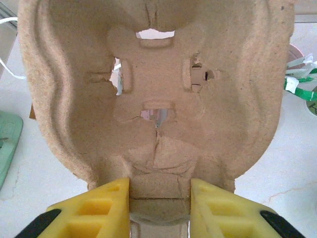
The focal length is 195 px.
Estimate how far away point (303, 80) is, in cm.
26.0
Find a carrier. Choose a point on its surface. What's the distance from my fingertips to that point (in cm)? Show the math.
Where the fingertips would meet: at (160, 188), depth ~ 9.4 cm
Carrier: at (154, 89), depth ~ 11.4 cm
Forward = object depth - fingertip depth = 11.4 - 9.4 = 2.0 cm
Right of the fingertips ~ -0.3 cm
Down from the fingertips ~ -5.1 cm
Straight-line distance = sqrt(forward**2 + right**2 + down**2) = sqrt(2.0**2 + (-0.3)**2 + (-5.1)**2) = 5.5 cm
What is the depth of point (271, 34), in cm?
6.9
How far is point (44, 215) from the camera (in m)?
0.06
